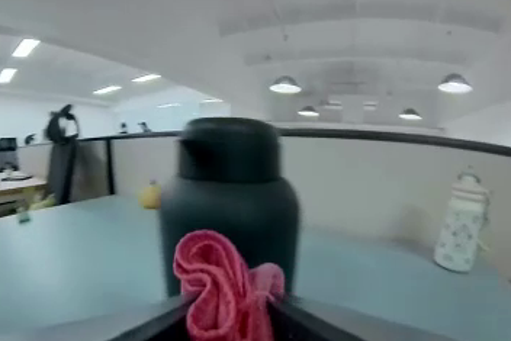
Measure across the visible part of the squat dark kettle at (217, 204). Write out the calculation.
Real size ≈ 11.3 cm
Edge pixels: (157, 207), (298, 202)
Size in pixels = sqrt((298 - 157)^2 + (207 - 202)^2) = 141 px
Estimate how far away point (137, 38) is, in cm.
251.2
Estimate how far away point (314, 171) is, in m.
0.536
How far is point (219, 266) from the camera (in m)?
0.097
